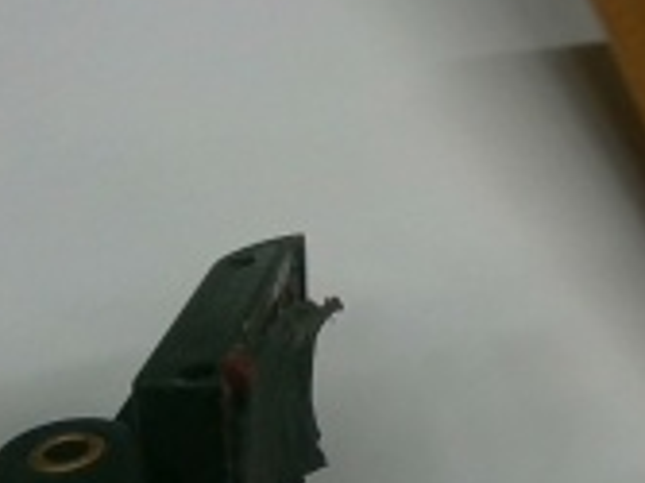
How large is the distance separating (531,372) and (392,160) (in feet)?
0.202

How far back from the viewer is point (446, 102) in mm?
216

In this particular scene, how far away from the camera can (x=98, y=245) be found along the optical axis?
0.568 ft

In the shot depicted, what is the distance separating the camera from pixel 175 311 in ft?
0.547

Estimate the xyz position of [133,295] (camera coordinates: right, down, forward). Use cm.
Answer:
(-3.6, 1.1, 16.7)

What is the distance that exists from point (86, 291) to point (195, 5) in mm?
90

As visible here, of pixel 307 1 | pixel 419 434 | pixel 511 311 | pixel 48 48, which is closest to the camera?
pixel 419 434

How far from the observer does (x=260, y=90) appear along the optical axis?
0.681ft

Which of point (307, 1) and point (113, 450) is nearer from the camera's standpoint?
point (113, 450)

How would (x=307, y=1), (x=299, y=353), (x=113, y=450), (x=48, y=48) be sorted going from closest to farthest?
(x=113, y=450) < (x=299, y=353) < (x=48, y=48) < (x=307, y=1)

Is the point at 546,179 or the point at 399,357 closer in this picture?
the point at 399,357

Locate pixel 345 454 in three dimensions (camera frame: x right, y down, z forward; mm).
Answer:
(5, 39, 154)

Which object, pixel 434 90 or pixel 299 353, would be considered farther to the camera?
pixel 434 90

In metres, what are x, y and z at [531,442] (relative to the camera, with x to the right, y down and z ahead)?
(0.041, 0.040, 0.160)

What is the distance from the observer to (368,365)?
0.543 ft

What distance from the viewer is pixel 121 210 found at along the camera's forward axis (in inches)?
7.06

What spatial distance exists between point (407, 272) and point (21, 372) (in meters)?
0.078

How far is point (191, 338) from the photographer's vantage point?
83 mm

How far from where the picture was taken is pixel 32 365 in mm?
156

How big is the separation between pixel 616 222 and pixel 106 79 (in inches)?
4.94

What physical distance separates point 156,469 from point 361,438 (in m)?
0.084

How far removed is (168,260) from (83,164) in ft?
0.100

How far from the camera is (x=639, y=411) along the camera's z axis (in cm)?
16.8
